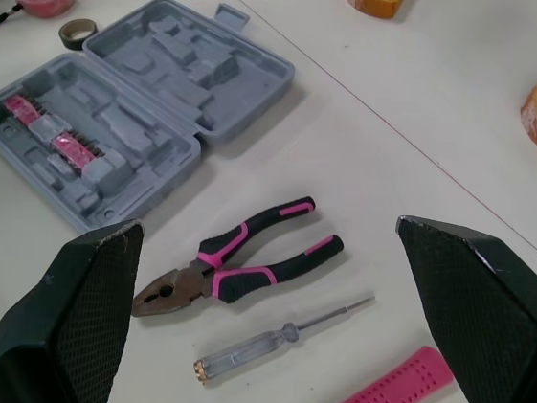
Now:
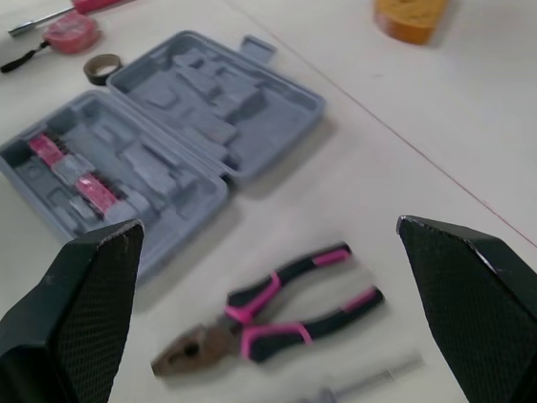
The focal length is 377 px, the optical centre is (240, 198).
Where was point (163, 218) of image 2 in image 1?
[139, 175]
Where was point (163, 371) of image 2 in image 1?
[140, 311]
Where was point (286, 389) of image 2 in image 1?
[253, 324]
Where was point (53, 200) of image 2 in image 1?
[30, 158]
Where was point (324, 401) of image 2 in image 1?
[287, 334]
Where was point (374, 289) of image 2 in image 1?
[335, 237]
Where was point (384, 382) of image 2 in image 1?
[341, 317]
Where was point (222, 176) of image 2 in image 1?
[196, 136]
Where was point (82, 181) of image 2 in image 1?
[60, 139]
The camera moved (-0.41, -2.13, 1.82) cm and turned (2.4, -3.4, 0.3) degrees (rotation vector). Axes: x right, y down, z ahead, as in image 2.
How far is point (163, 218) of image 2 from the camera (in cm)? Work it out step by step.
In image 1: (139, 175)
Lens distortion: small
Without the rotation = (139, 175) rotated by (-2.4, 3.4, -0.3) degrees = (163, 191)
Disparity in y = 191 − 218 = -27 px
Pixels from centre = 191 − 198 = -7 px
Depth = (focal length × move down − pixels from centre × move ahead) ÷ disparity = (377 × (-2.13) − (-7) × 1.82) ÷ (-27) = (-803.01 − (-12.74)) ÷ (-27) = -790.27 ÷ (-27) = 29.3 cm
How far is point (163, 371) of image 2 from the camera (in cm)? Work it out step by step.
In image 1: (140, 311)
Lens distortion: small
Without the rotation = (140, 311) rotated by (-2.4, 3.4, -0.3) degrees = (163, 327)
Disparity in y = 327 − 371 = -44 px
Pixels from centre = 327 − 198 = 129 px
Depth = (focal length × move down − pixels from centre × move ahead) ÷ disparity = (377 × (-2.13) − 129 × 1.82) ÷ (-44) = (-803.01 − 234.78) ÷ (-44) = -1037.79 ÷ (-44) = 23.6 cm
